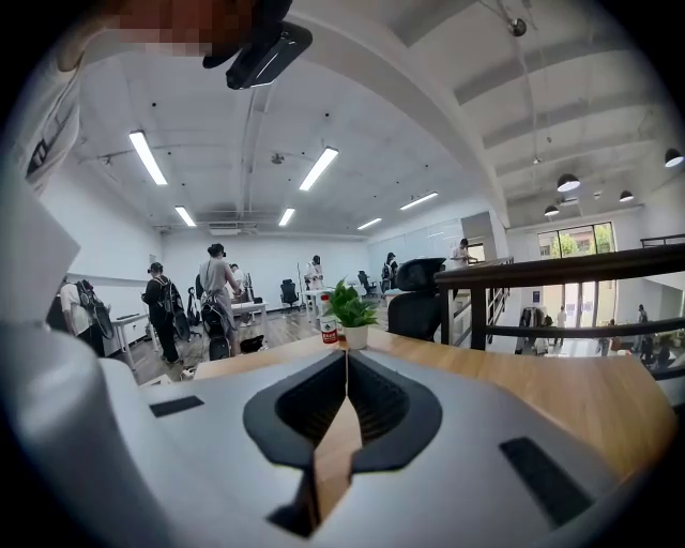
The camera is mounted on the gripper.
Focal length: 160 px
State how much farther from the camera the surface at (x=367, y=239) is than the surface at (x=401, y=304).
Answer: 20.3 ft
At what distance from the camera does the surface at (x=360, y=258) appear?
Answer: 21.6 ft
Is the surface at (x=298, y=214) or is the surface at (x=376, y=164) the farther one from the camera?
Answer: The surface at (x=298, y=214)
What's the depth of the surface at (x=348, y=173) in this frame?
Answer: 12.4 ft
Along the viewing direction, how far away is the surface at (x=287, y=256)?
Answer: 18.2 ft
Please estimate how far the surface at (x=367, y=239) lies from the surface at (x=287, y=256).
Answer: 11.3 ft
